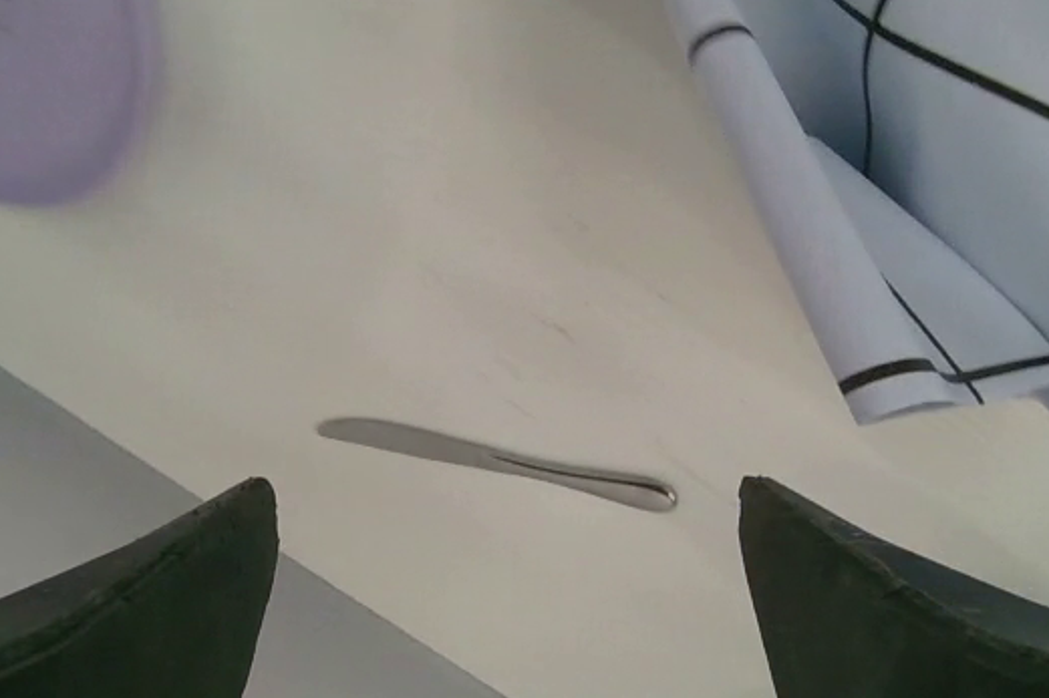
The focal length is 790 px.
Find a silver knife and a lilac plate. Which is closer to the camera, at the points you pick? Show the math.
Silver knife: at (397, 437), depth ≈ 40.7 cm
Lilac plate: at (13, 33), depth ≈ 34.8 cm
Depths: 34.8 < 40.7
Answer: lilac plate
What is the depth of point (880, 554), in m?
0.101
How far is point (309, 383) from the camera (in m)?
0.409
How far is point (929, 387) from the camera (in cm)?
15.6
